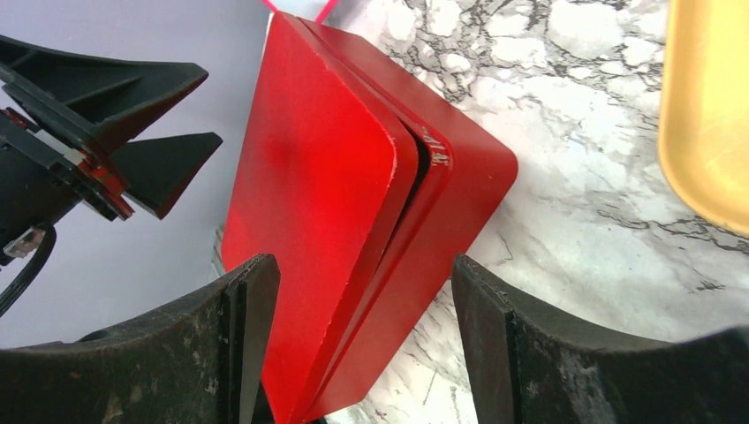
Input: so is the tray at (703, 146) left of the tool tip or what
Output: no
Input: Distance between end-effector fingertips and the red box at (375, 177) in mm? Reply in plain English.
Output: Measured at the fingertips, my distance to the red box at (375, 177) is 36 mm.
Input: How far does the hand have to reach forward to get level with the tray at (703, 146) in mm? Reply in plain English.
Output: Measured along the approach axis, the fingertips are short of the tray at (703, 146) by 28 mm.
